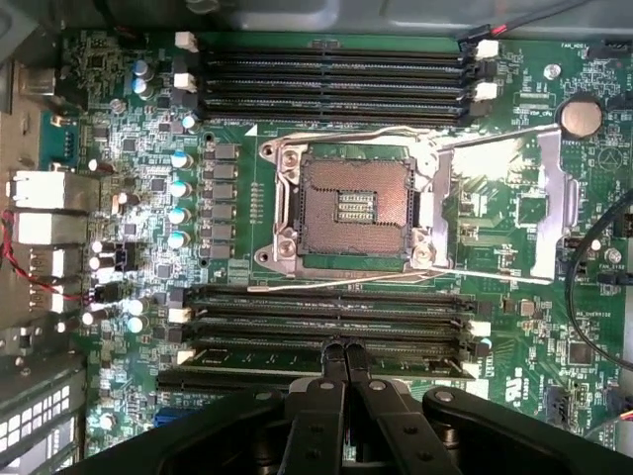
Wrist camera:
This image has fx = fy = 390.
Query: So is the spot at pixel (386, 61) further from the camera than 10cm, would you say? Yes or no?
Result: Yes.
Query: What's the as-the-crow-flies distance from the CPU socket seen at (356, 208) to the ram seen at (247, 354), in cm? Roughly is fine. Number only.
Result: 9
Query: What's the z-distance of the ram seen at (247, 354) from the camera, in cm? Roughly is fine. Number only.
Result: 20
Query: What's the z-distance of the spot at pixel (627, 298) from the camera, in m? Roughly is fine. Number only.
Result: 0.20
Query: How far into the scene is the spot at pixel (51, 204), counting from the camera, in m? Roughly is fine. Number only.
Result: 0.18
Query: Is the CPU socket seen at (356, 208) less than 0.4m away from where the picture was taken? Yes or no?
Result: Yes.
